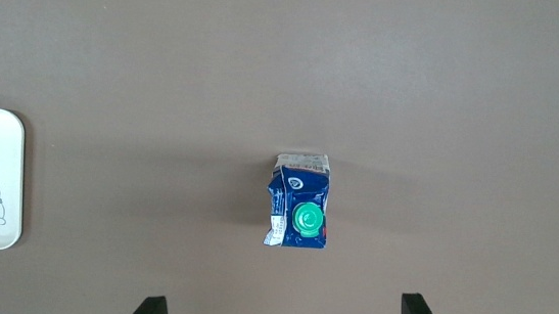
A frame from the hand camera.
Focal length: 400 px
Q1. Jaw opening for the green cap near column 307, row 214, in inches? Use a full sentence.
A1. The true width of the green cap near column 307, row 214 is 1.3in.

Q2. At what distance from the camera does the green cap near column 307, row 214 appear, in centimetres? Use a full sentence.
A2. From the viewpoint of this photo, the green cap near column 307, row 214 is 41.3cm away.

